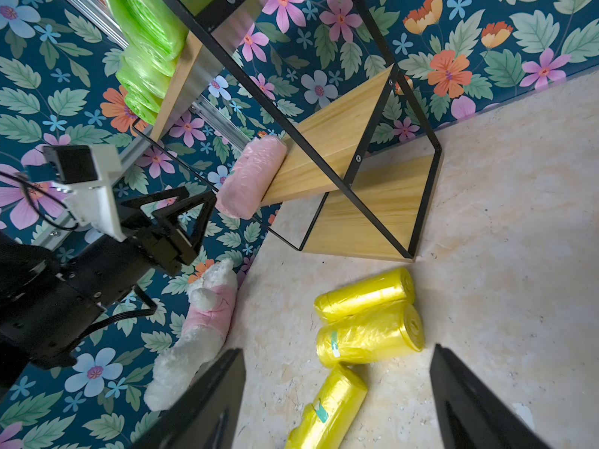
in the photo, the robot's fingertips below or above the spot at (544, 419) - above
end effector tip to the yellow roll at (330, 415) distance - 24.0 cm
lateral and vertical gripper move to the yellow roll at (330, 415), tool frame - left 0.2 cm / down 21.9 cm
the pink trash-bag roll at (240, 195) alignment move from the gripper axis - left 14.3 cm / down 5.6 cm
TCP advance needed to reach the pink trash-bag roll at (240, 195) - 30.0 cm
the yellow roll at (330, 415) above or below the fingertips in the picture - below
